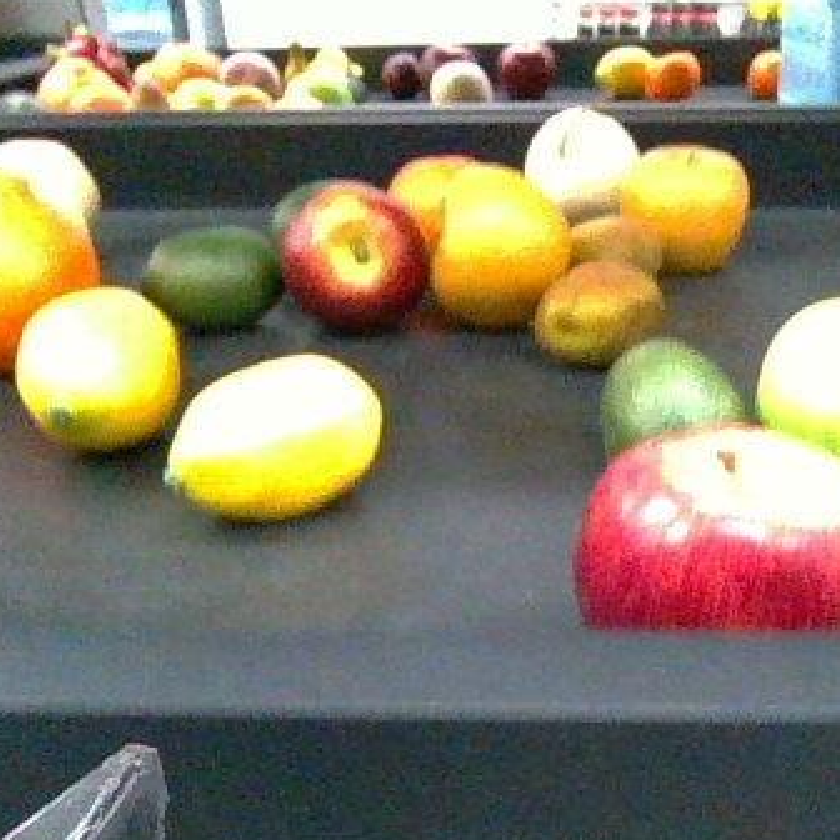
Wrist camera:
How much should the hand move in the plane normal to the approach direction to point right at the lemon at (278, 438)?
left: 0.092 metres; down: 0.075 metres
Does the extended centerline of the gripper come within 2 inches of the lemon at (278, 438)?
no
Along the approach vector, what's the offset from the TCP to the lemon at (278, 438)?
about 0.265 metres
